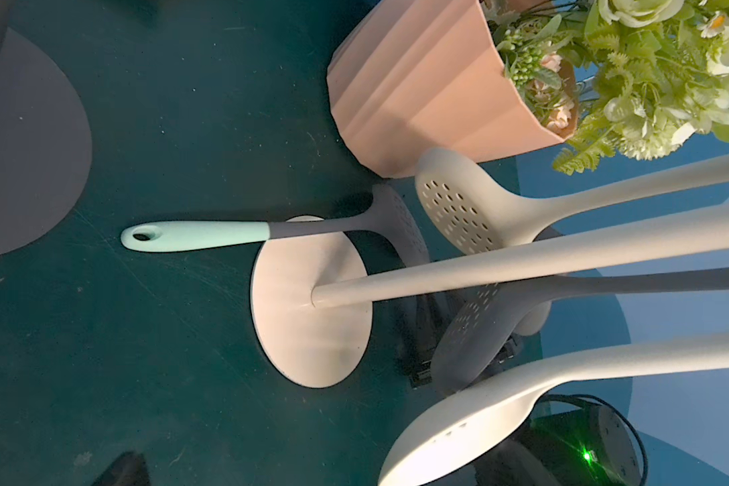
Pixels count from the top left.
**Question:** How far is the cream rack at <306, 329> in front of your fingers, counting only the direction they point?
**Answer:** 22.9 cm

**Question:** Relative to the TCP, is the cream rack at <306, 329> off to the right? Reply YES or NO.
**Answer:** NO

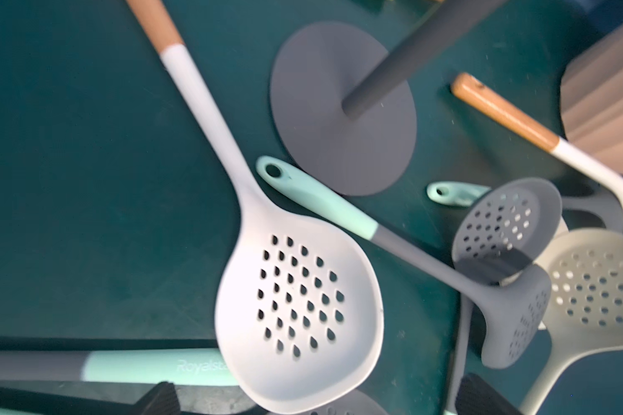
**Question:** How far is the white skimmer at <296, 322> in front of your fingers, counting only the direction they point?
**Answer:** 7.7 cm

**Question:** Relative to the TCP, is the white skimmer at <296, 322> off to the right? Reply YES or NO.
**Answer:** NO

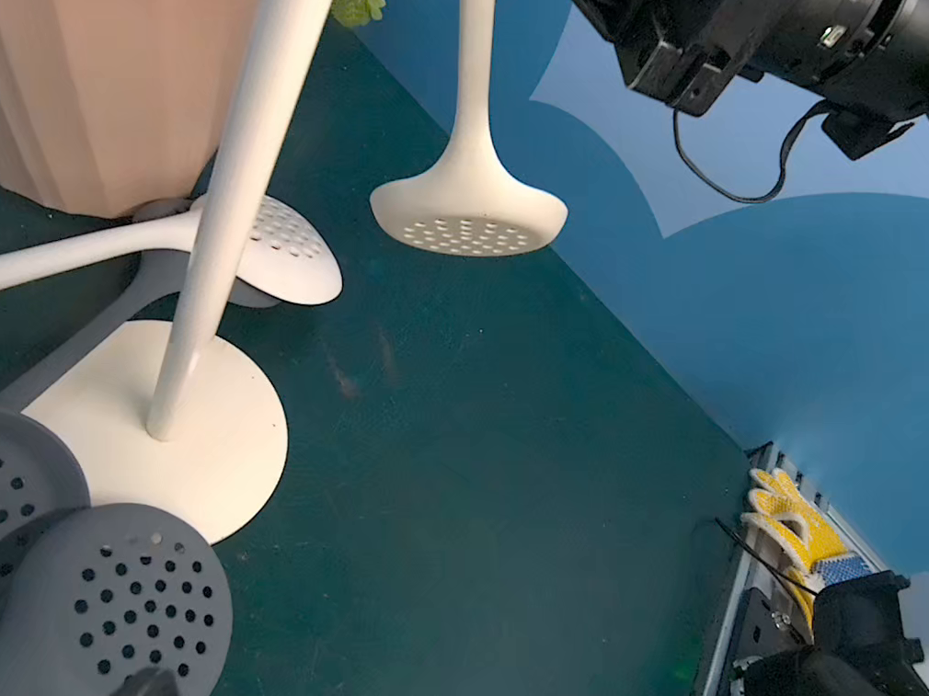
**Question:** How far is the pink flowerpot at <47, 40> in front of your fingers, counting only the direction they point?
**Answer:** 25.6 cm

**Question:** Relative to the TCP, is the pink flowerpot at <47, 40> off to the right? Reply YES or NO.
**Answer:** NO

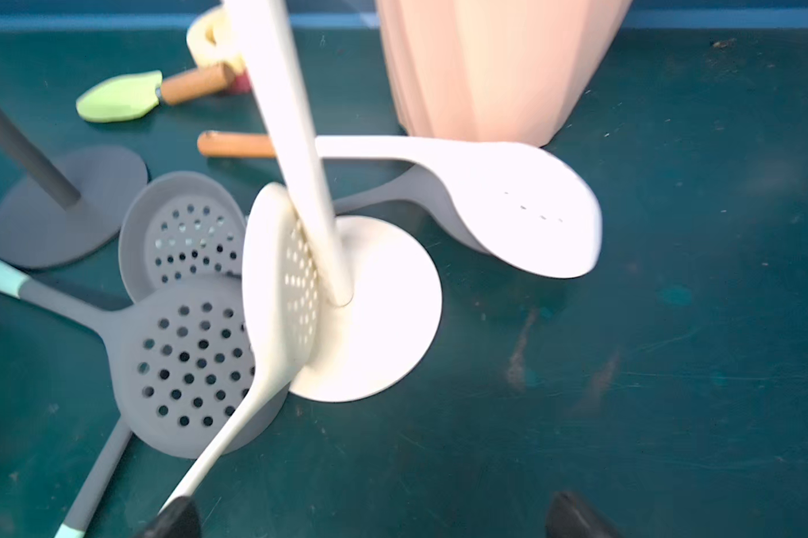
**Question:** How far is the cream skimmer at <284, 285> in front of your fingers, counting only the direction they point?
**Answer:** 11.6 cm

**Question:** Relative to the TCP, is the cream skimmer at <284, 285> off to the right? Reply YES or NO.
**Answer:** NO

